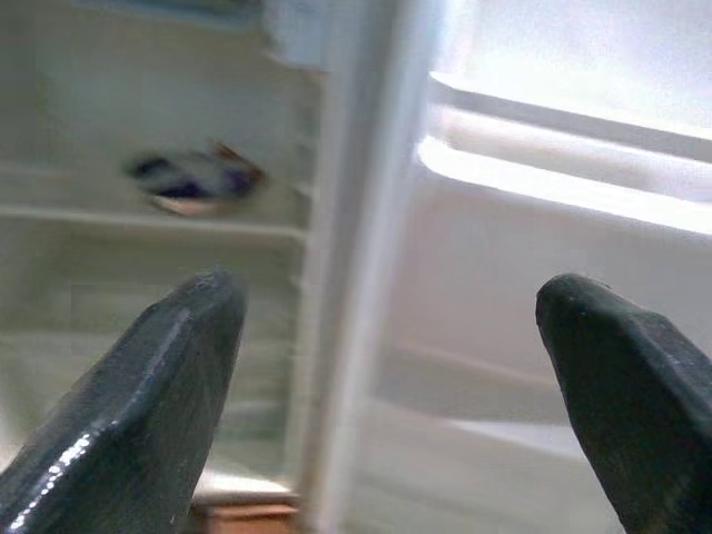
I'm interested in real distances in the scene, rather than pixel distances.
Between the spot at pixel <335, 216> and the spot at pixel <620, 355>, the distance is 30.3cm.
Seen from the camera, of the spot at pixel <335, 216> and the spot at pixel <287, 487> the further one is the spot at pixel <287, 487>.
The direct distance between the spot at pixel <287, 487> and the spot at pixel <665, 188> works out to 53.7cm.
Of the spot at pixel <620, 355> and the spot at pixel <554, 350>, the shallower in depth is the spot at pixel <620, 355>.
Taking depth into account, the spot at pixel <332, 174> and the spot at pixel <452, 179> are 12.5cm apart.
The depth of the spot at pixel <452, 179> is 23.7cm.
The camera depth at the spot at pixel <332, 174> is 33.9cm.
